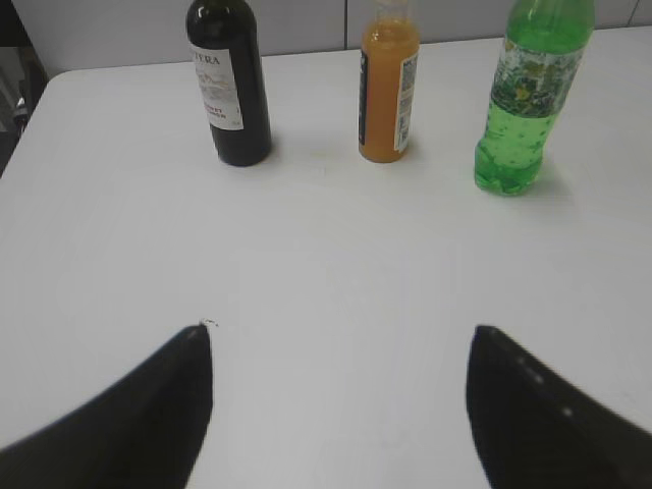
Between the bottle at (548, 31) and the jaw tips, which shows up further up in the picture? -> the bottle at (548, 31)
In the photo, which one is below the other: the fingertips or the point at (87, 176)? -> the fingertips
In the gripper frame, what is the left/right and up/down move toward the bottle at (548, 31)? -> right by 5.7 in, up by 3.1 in
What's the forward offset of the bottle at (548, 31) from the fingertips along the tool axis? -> 10.6 in
